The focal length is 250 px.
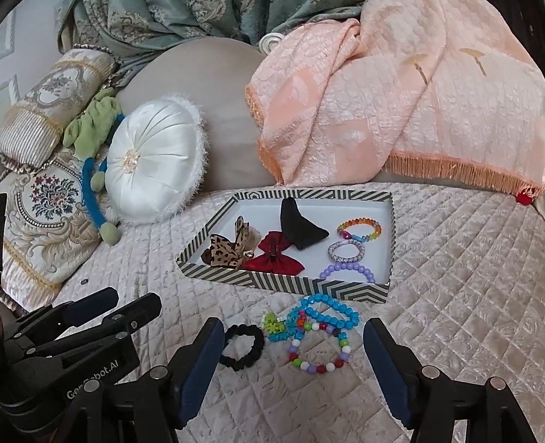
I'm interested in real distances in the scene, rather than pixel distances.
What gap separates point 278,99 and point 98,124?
2.252ft

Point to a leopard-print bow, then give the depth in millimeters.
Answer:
(227, 248), 368 millimeters

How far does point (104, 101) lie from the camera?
0.725 meters

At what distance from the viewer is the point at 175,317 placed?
0.329 m

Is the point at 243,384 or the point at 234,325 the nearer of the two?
the point at 243,384

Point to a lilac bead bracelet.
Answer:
[349, 271]

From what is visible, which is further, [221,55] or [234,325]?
[221,55]

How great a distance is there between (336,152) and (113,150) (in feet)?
2.162

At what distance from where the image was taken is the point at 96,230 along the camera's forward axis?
2.081 ft

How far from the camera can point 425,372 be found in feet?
0.199

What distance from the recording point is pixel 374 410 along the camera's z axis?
0.537 feet

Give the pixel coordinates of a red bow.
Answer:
(276,255)

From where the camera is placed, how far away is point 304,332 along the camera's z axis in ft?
0.851

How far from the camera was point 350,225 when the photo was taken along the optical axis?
1.357ft

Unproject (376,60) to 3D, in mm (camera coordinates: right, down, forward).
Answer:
(235, -402, 475)

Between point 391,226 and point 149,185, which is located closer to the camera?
point 391,226

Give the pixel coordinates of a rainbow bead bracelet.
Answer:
(359,230)

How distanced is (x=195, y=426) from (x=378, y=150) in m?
0.562

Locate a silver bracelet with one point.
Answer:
(346,251)

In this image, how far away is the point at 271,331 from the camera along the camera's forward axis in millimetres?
263

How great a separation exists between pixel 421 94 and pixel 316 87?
0.755ft

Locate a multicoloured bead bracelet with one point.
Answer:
(320, 351)

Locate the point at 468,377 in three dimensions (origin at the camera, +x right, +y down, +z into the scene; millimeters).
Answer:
(197, 149, 154)
